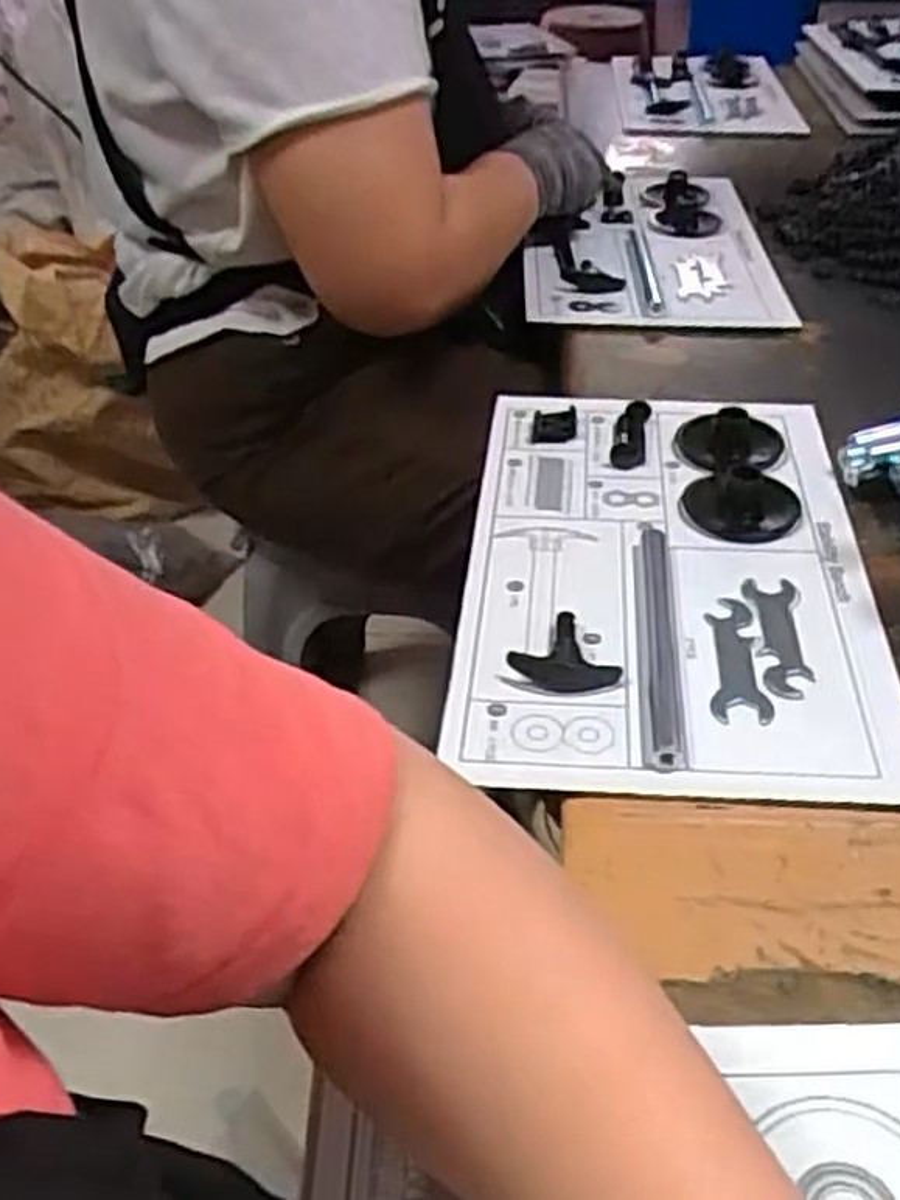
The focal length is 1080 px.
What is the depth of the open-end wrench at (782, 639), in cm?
56.4
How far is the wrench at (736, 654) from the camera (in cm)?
55.1
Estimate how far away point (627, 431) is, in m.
0.707
